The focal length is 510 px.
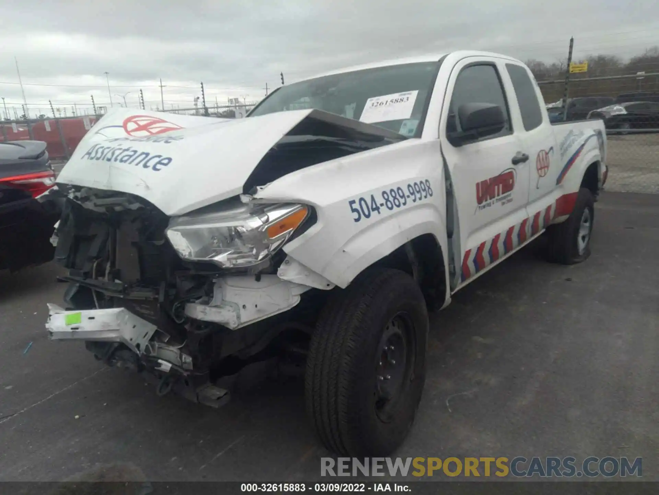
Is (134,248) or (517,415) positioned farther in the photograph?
(517,415)

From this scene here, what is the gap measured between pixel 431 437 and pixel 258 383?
3.55 ft

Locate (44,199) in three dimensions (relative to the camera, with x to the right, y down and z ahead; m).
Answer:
(-1.86, -0.31, 3.35)

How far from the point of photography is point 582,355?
3340 mm

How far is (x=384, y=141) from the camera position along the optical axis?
270 cm

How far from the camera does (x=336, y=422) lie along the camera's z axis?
216 cm

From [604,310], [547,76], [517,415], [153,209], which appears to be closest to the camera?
[153,209]

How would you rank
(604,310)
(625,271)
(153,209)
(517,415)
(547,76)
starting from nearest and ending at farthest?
(153,209) < (517,415) < (604,310) < (625,271) < (547,76)

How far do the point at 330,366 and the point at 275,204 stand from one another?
0.71 meters

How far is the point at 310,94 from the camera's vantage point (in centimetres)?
372

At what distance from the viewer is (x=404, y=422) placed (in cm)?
249

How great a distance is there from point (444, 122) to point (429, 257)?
0.79m

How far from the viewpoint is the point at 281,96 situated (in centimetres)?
399

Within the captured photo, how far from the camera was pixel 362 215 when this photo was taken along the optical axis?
85.0 inches

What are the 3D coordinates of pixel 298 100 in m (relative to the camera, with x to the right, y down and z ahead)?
(-0.23, -1.07, 3.74)

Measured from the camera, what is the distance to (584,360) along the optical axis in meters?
3.28

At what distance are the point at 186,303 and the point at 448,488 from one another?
4.58ft

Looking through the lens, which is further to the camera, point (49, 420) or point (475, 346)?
point (475, 346)

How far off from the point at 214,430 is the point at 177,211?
134 centimetres

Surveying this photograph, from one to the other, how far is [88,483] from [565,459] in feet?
7.24

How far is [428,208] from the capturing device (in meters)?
2.61

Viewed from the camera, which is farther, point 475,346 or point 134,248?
point 475,346

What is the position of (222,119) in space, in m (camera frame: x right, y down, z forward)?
(-0.64, -0.76, 3.06)
